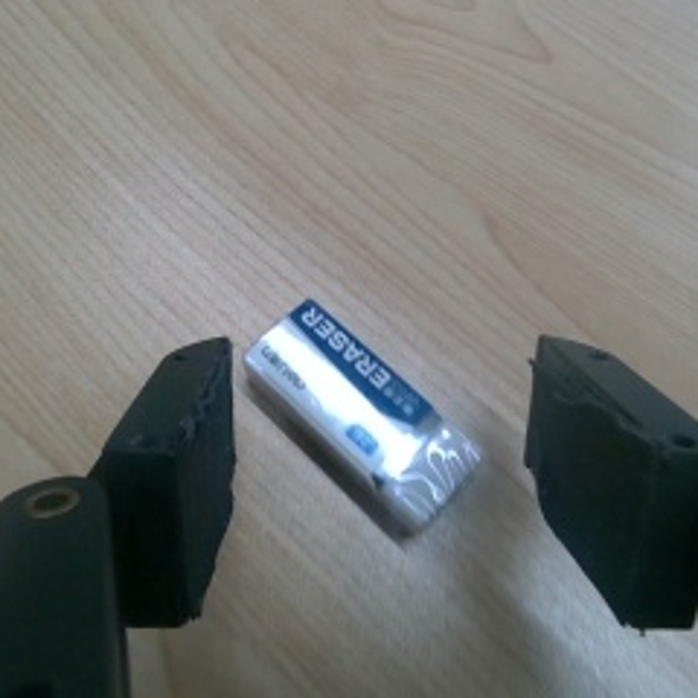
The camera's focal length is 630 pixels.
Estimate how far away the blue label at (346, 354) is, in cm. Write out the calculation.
Physical size: about 3.0 cm
Endpoints: (294, 309), (419, 418)
Size in pixels = sqrt((419 - 294)^2 + (418 - 309)^2) = 166 px
Depth = focal length * physical size / size in pixels = 630 * 3.0 / 166 = 11.4 cm
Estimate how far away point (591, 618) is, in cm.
10.8
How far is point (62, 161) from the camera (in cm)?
14.4
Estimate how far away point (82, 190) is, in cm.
14.1
